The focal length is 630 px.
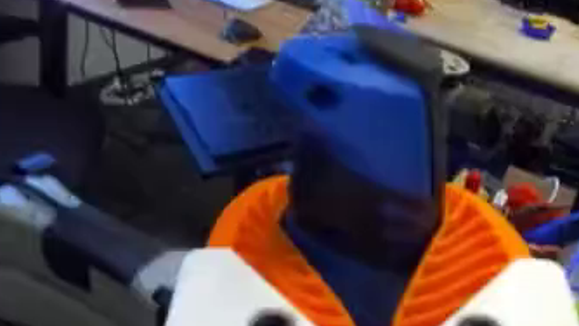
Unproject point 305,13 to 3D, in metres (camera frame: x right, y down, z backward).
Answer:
(0.057, -0.506, -2.134)

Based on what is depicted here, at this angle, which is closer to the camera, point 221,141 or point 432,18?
point 221,141

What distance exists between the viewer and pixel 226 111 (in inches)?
45.74

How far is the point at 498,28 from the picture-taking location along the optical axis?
97.66 inches

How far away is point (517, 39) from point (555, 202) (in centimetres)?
134.9

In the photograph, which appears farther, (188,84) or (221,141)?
(188,84)

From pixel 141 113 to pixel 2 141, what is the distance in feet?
3.990

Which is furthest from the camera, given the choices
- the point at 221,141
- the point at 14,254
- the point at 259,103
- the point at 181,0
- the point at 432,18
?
the point at 432,18

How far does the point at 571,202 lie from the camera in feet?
4.015

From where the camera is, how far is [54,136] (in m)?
1.797

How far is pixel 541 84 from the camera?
6.876 feet

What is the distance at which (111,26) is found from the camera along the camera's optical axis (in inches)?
70.00

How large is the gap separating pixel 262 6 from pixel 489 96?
1381mm

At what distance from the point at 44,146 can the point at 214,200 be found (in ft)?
2.645

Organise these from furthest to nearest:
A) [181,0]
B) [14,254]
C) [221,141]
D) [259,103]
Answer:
[181,0] > [259,103] > [221,141] > [14,254]

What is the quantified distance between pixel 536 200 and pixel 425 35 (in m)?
1.132

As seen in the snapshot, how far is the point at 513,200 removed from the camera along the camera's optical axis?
4.025 ft

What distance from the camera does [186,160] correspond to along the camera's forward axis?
2.632 meters

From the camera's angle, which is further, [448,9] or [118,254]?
[448,9]

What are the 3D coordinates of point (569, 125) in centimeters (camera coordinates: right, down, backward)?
(131.8, -17.6, -287.1)

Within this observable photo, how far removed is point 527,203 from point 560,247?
0.501 ft

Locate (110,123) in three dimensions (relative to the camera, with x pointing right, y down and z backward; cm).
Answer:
(-75.7, -16.7, -279.5)

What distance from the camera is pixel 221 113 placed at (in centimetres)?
115.1
